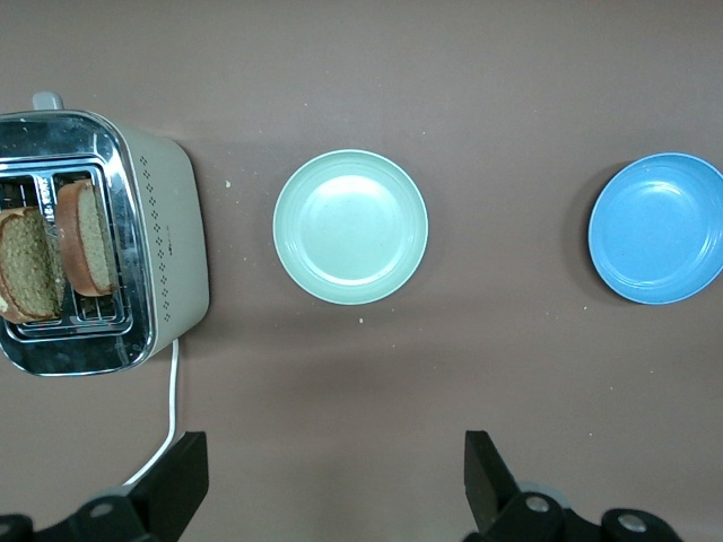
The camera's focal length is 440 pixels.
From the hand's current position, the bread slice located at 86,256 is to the left.
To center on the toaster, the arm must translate left.
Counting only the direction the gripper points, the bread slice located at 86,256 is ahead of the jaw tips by 21.3 cm.
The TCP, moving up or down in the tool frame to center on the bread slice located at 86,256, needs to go 6.0 cm up.
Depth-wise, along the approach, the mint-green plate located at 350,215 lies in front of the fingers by 42.5 cm.
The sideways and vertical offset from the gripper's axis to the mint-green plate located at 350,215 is 1.0 cm left and 10.6 cm up.
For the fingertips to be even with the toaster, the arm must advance 23.8 cm.
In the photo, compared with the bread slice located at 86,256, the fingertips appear lower.
